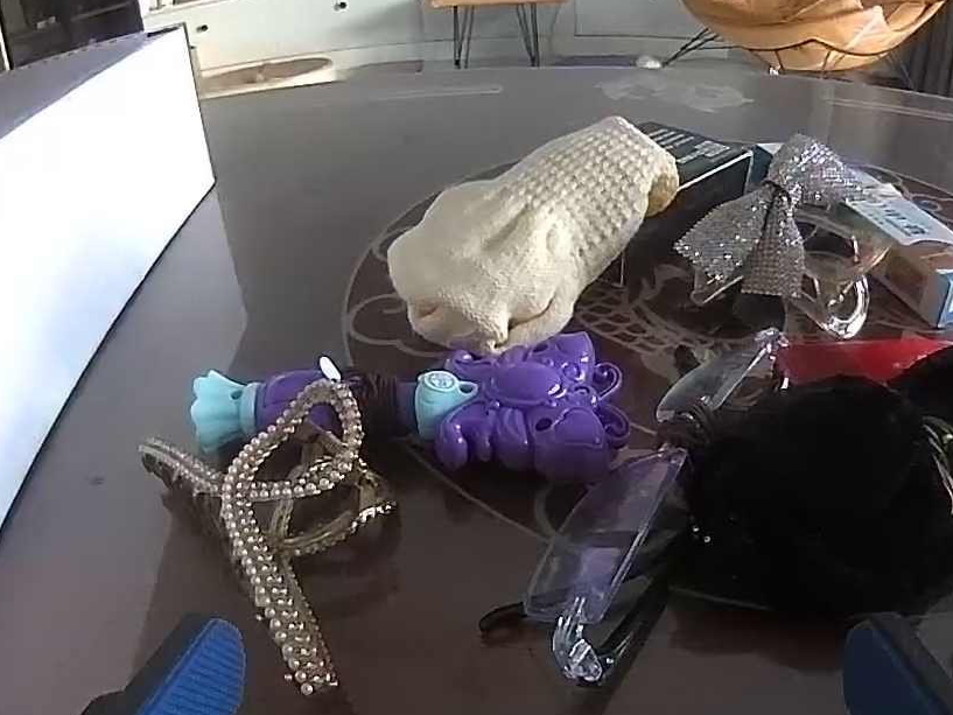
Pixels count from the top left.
Picture this frame reflected across its vertical center line. On which side of the cream knit pouch, left or right, does the silver bow land?

left

Sweeping your eyes across this photo in one direction, from which side, right or left, should you start so that the silver bow is seen before the cream knit pouch?

right

If this picture were projected onto a translucent screen, which side would the blue-white box seen at [941, 270] be on for someone watching from behind it: right or left?

left

To set a sponge in the same half of the image as the part of the blue-white box seen at [941, 270], should the robot put it in the right or left half?

right

